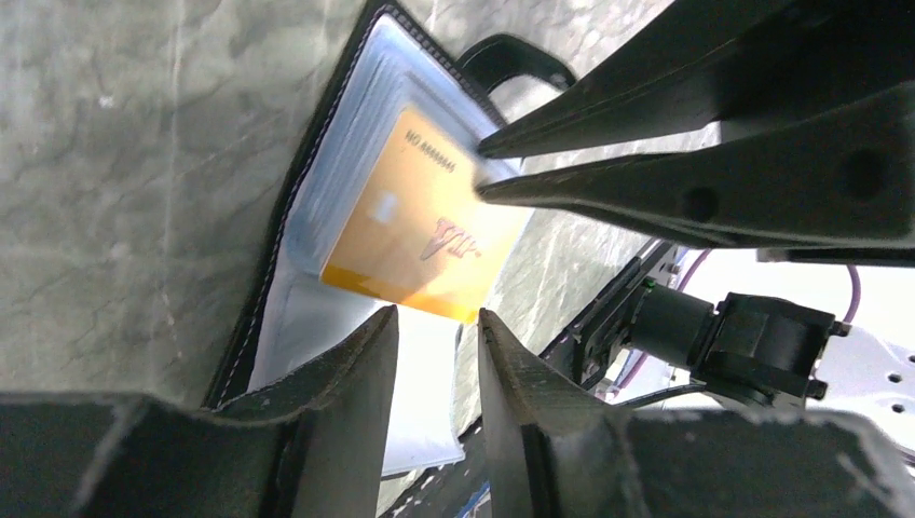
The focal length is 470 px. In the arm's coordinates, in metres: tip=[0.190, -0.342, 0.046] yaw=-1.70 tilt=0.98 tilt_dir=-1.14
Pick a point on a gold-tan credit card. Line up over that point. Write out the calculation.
Gold-tan credit card: at (427, 240)
Going straight down, the gripper lands at: (406, 302)
Error right in the picture ≈ 0.009 m
Error up in the picture ≈ 0.020 m
Picture right, in the arm's axes = (cos(yaw), sin(yaw)) = (cos(-1.70), sin(-1.70)) = (-0.129, -0.992)
Picture up, in the arm's axes = (-sin(yaw), cos(yaw)) = (0.992, -0.129)
Move = error right × picture right + error up × picture up = 0.009 × (-0.129, -0.992) + 0.020 × (0.992, -0.129) = (0.019, -0.012) m
Target = tip + move = (0.190, -0.342) + (0.019, -0.012) = (0.209, -0.354) m
Distance to move = √(0.019² + (-0.012)²) = 0.022 m
Lined up to begin with (within 0.02 m)? 0.022 ≥ 0.02, so no
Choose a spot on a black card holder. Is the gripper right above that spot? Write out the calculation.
Black card holder: at (503, 58)
Going straight down, the gripper lands at: (406, 302)
Error right in the picture ≈ 0.056 m
Error up in the picture ≈ 0.075 m
Picture right, in the arm's axes = (cos(yaw), sin(yaw)) = (cos(-1.70), sin(-1.70)) = (-0.129, -0.992)
Picture up, in the arm's axes = (-sin(yaw), cos(yaw)) = (0.992, -0.129)
Move = error right × picture right + error up × picture up = 0.056 × (-0.129, -0.992) + 0.075 × (0.992, -0.129) = (0.067, -0.065) m
Target = tip + move = (0.190, -0.342) + (0.067, -0.065) = (0.257, -0.407) m
Distance to move = √(0.067² + (-0.065)²) = 0.093 m
Lined up (within 0.02 m)? 0.093 ≥ 0.02, so no
